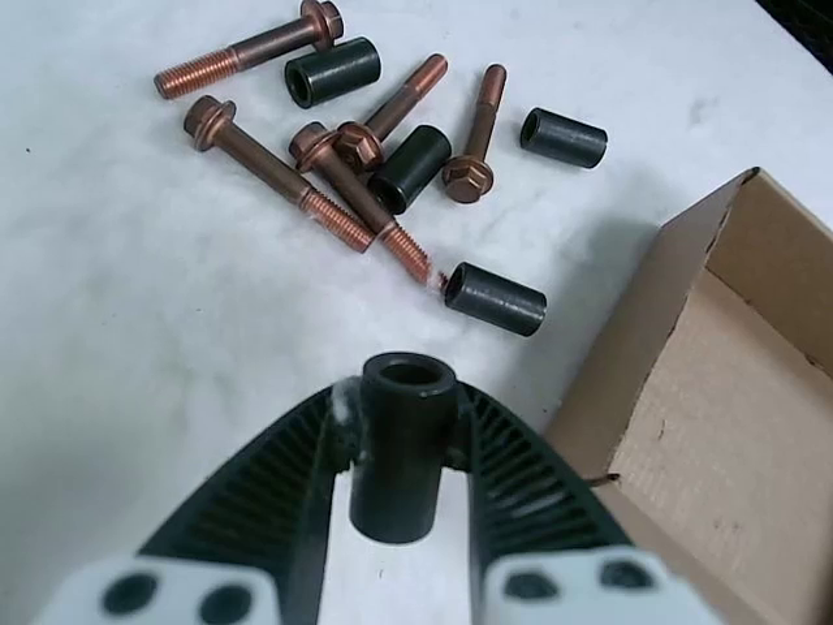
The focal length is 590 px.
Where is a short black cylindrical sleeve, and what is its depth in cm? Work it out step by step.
Pixel: (400, 456)
Endpoints: (398, 543), (415, 353)
Size in the image = sqrt((415 - 398)**2 + (543 - 353)**2) = 191 px
Physical size ~ 4.0 cm
Depth = focal length * physical size / size in the image = 590 * 4.0 / 191 = 12.4 cm
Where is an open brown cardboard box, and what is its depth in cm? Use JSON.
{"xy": [729, 392], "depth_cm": 26.3}
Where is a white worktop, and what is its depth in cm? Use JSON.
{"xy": [119, 300], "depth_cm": 18.3}
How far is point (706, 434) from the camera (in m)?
0.249
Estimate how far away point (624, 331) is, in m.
0.231
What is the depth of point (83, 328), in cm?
17.7
